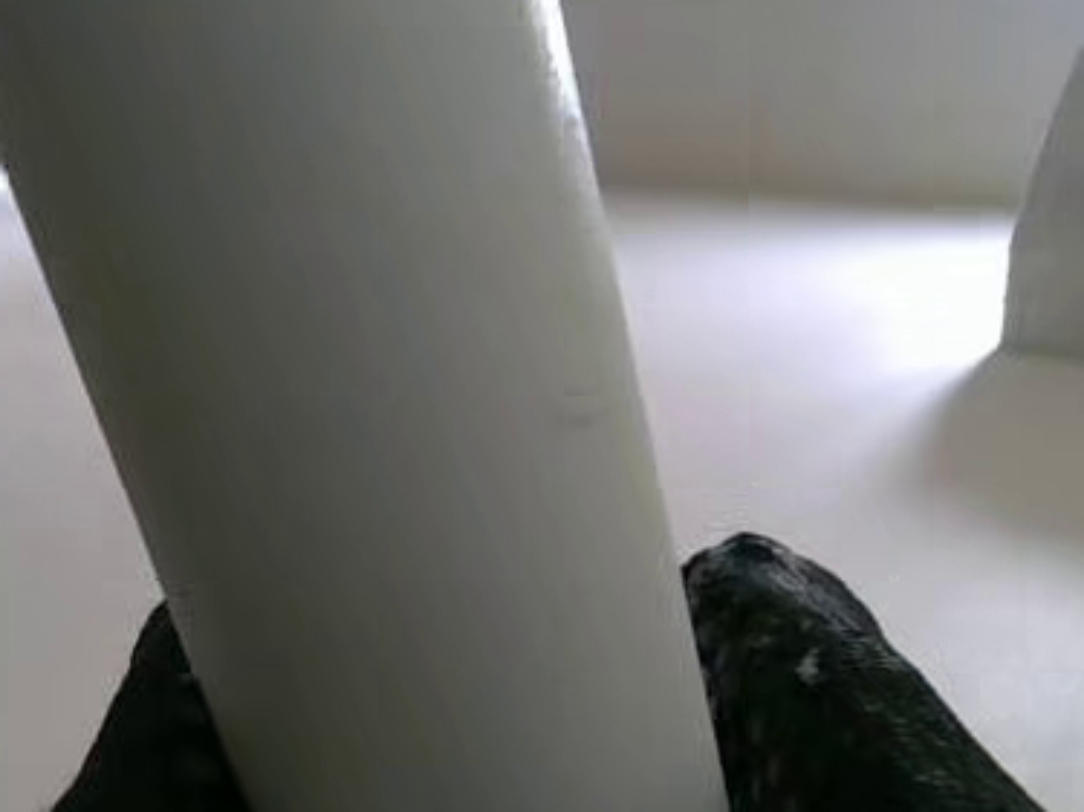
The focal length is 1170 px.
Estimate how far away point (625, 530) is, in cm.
6.4
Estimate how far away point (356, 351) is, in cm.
5.7
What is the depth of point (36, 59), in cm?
5.7
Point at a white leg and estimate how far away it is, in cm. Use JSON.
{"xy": [273, 73], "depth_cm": 5.5}
